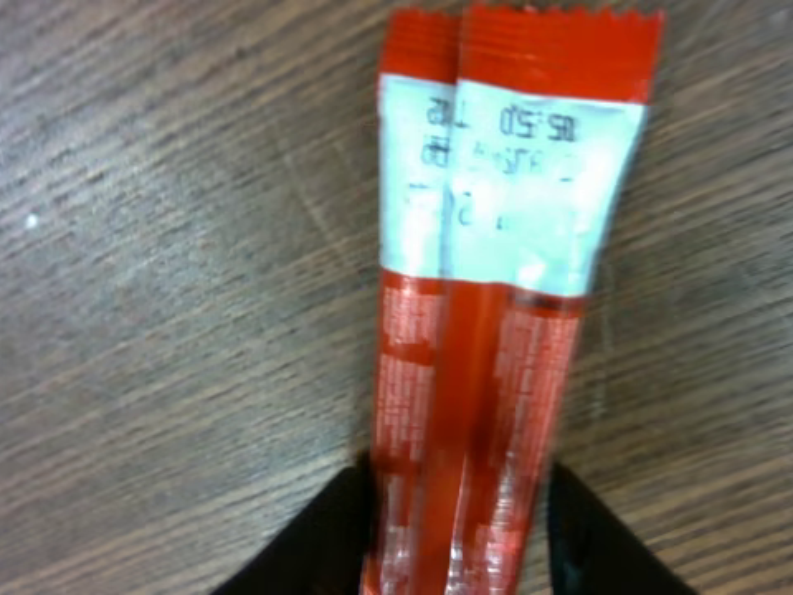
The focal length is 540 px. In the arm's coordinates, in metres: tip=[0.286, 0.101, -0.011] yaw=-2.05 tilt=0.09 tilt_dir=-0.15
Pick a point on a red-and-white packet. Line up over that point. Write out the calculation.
Red-and-white packet: at (420, 52)
Going straight down, the gripper lands at: (456, 492)
Error right in the picture: about -0.004 m
Error up in the picture: about 0.071 m
Picture right, in the arm's axes = (cos(yaw), sin(yaw)) = (cos(-2.05), sin(-2.05)) = (-0.461, -0.887)
Picture up, in the arm's axes = (-sin(yaw), cos(yaw)) = (0.887, -0.461)
Move = error right * picture right + error up * picture up = -0.004 * (-0.461, -0.887) + 0.071 * (0.887, -0.461) = (0.065, -0.029) m
Goal = tip + move = (0.286, 0.101) + (0.065, -0.029) = (0.351, 0.072) m
Distance to move = sqrt(0.065^2 + (-0.029)^2) = 0.071 m
Lined up before moving (within 0.02 m)? 0.071 >= 0.02, so no
